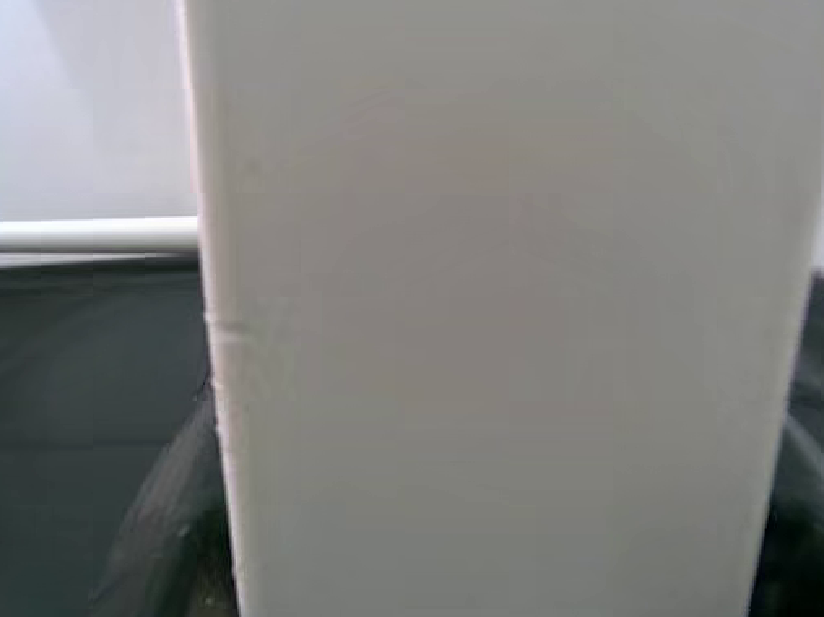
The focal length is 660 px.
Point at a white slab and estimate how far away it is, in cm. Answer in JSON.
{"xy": [533, 288], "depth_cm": 5.5}
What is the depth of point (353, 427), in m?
0.057
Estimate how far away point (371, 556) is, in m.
0.059
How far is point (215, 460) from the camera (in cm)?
6.3
